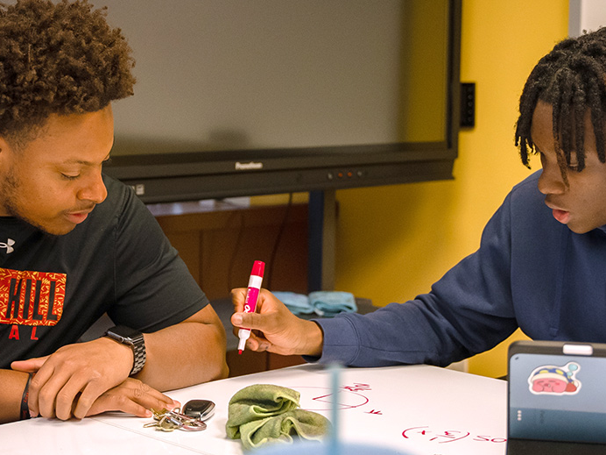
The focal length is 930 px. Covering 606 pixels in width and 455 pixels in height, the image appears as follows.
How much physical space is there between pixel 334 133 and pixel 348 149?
0.23 feet

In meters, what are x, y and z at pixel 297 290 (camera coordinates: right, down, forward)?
(-0.02, 0.21, 3.16)

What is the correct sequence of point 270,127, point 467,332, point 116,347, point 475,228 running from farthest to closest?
point 475,228 > point 270,127 > point 467,332 > point 116,347

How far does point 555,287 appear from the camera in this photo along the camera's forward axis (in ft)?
5.11

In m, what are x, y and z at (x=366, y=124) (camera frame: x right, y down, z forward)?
(0.19, -0.30, 2.78)

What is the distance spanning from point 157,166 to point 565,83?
3.58 ft

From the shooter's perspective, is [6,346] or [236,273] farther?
[236,273]

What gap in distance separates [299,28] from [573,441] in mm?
1716

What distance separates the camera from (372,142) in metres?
2.81

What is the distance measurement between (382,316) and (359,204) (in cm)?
164

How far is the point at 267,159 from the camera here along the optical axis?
97.4 inches

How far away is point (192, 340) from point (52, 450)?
427 millimetres

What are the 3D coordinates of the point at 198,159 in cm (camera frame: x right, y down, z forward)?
(-26, -17, 234)

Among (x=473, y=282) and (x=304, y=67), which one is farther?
(x=304, y=67)

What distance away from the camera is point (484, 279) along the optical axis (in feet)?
5.44

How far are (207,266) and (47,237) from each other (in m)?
1.32

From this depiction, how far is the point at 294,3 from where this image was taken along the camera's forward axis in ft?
8.23

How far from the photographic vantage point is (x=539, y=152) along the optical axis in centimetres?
148

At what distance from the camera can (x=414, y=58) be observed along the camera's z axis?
9.36 feet

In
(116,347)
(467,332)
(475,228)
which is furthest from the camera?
(475,228)

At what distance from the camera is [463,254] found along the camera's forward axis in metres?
3.04

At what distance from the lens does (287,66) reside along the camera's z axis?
8.28 ft

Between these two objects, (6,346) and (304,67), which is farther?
(304,67)
